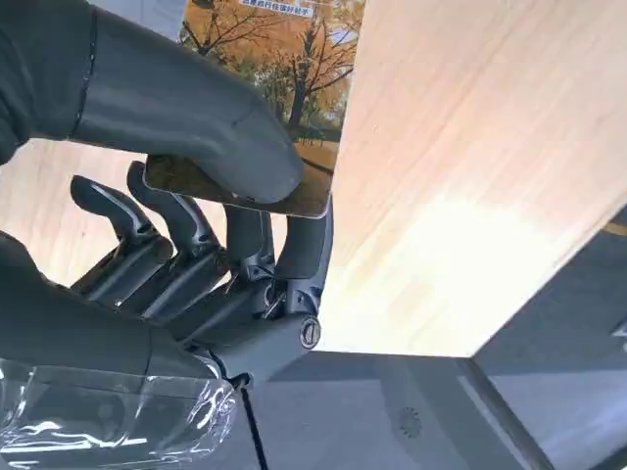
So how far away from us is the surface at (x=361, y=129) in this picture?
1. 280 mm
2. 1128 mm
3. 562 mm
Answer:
1
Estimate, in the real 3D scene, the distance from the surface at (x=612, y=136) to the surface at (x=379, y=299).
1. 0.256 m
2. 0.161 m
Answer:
1
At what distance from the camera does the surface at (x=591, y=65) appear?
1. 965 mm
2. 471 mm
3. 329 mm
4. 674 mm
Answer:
3
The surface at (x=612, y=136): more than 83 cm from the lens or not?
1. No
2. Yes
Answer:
1
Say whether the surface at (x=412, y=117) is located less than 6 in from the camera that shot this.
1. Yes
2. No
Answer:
2
